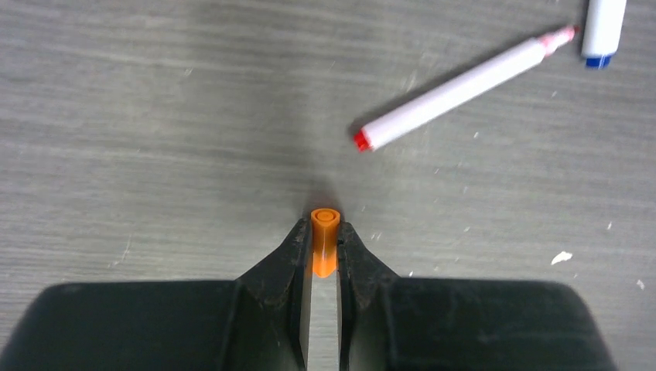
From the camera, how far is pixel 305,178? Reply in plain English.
Around 139 mm.
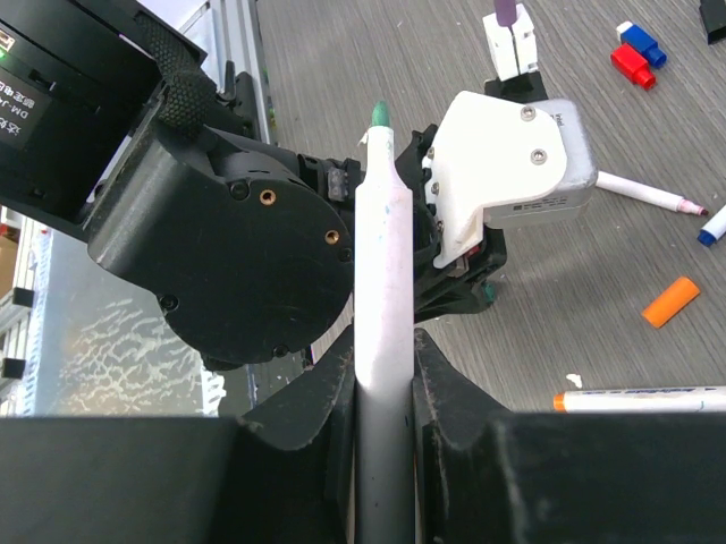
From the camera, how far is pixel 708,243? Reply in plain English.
Around 255 mm.
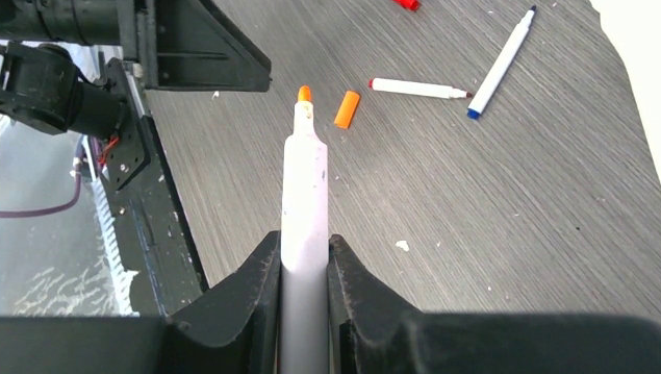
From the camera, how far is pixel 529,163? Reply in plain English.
Around 300 mm.
